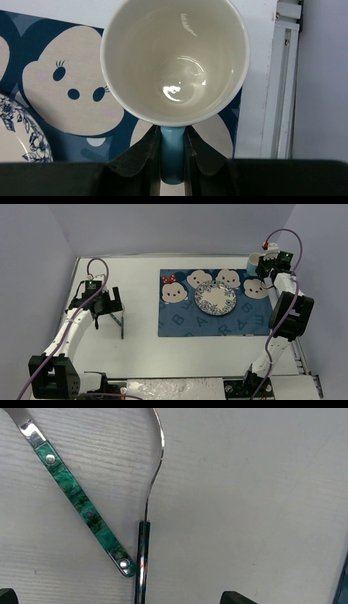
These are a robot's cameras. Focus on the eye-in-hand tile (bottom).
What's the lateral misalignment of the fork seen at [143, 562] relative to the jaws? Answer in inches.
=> 0.6 in to the right
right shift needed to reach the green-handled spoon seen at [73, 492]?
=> no
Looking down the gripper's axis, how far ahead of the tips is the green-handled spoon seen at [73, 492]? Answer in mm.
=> approx. 108 mm
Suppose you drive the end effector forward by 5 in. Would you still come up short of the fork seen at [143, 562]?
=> no
